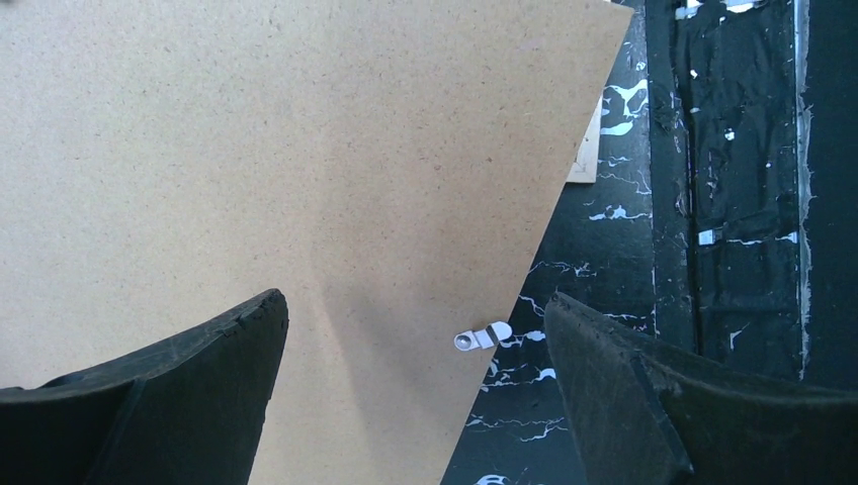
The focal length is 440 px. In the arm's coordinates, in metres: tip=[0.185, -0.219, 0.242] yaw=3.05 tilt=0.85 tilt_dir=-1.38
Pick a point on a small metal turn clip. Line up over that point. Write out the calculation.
Small metal turn clip: at (475, 338)
Where the gripper would land: (417, 296)
Offset right in the image ≈ 0.019 m
Offset up in the image ≈ -0.015 m
Image right, in the arm's axes = (cos(yaw), sin(yaw)) = (cos(3.05), sin(3.05)) = (-0.996, 0.091)
Image up, in the arm's axes = (-sin(yaw), cos(yaw)) = (-0.091, -0.996)
Move = offset right * image right + offset up * image up = 0.019 * (-0.996, 0.091) + (-0.015) * (-0.091, -0.996) = (-0.018, 0.017) m
New position = tip + move = (0.185, -0.219) + (-0.018, 0.017) = (0.167, -0.202) m
Distance to move = sqrt((-0.018)^2 + 0.017^2) = 0.025 m
Lined up before the move (within 0.02 m)? 0.025 >= 0.02, so no
